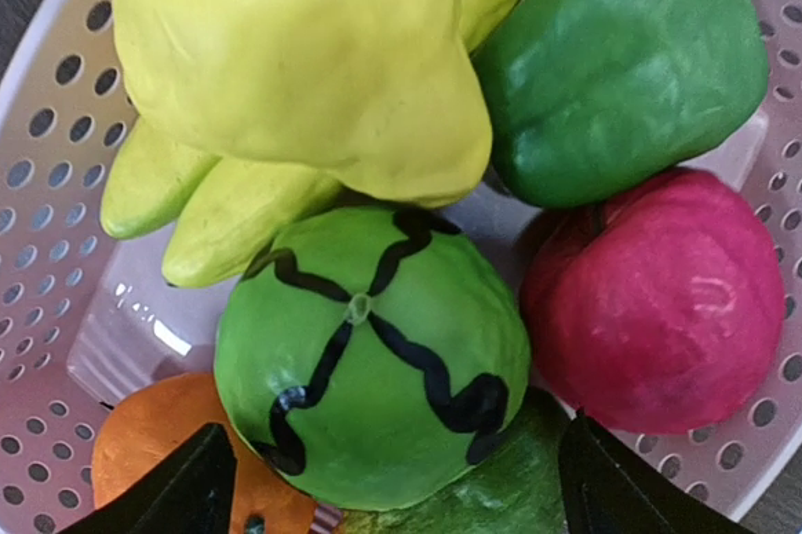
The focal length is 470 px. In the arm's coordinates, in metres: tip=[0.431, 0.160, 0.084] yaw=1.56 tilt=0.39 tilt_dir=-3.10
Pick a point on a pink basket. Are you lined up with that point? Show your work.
Pink basket: at (24, 231)
Spot straight below the gripper: (396, 451)
Gap right in the image ≈ -0.105 m
Gap up in the image ≈ 0.048 m
Image right, in the arm's axes = (cos(yaw), sin(yaw)) = (cos(1.56), sin(1.56)) = (0.011, 1.000)
Image up, in the arm's axes = (-sin(yaw), cos(yaw)) = (-1.000, 0.011)
Move = gap right × image right + gap up × image up = -0.105 × (0.011, 1.000) + 0.048 × (-1.000, 0.011) = (-0.049, -0.104) m
New position = tip + move = (0.431, 0.160) + (-0.049, -0.104) = (0.382, 0.056) m
Distance to move = √((-0.049)² + (-0.104)²) = 0.115 m
Lined up (within 0.02 m)? 0.115 ≥ 0.02, so no
